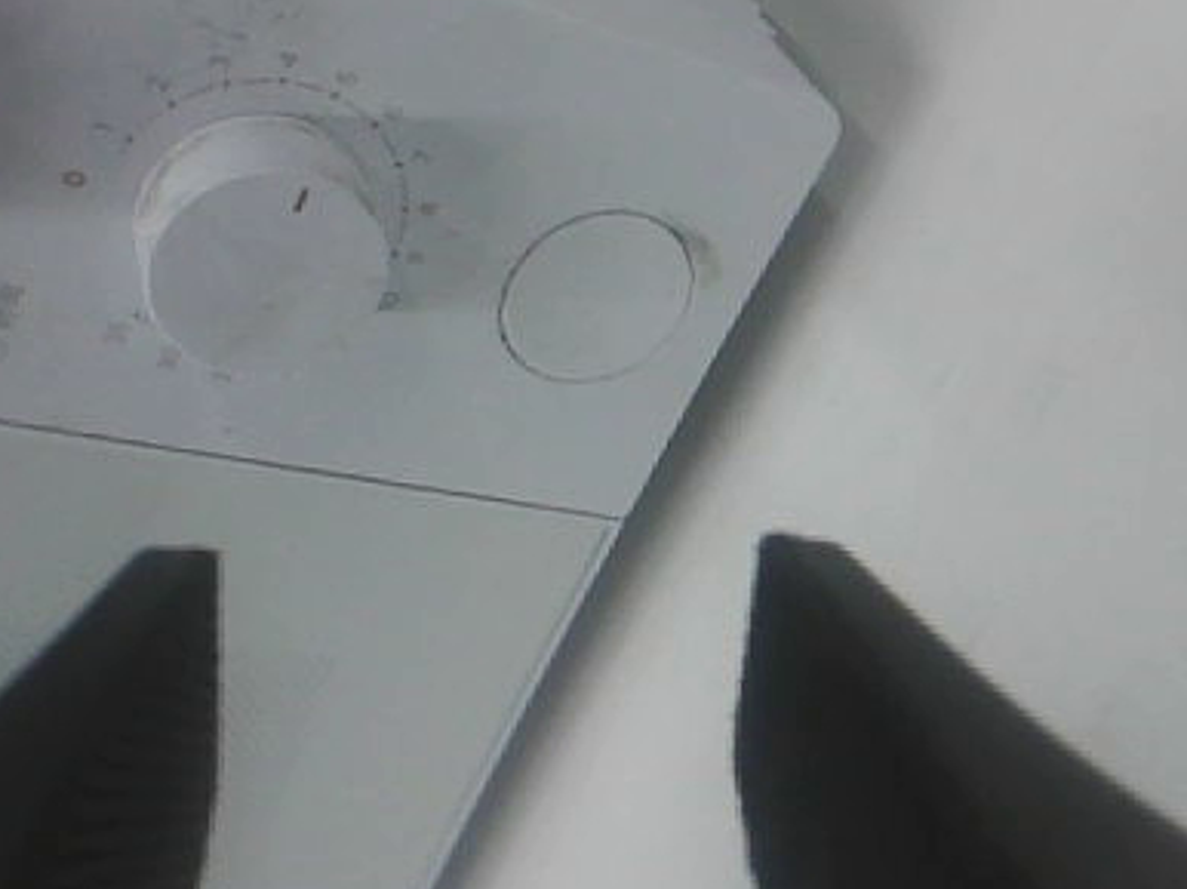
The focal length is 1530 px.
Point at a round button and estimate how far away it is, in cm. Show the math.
Location: (598, 293)
Edges: (524, 367), (665, 226)
Size in pixels = √((665 - 524)² + (367 - 226)²) = 199 px
Actual size ≈ 3.5 cm
Depth = focal length · actual size / size in pixels = 1530 · 3.5 / 199 = 26.9 cm
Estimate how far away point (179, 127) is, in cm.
22.8
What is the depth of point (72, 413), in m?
0.251
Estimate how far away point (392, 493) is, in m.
0.276
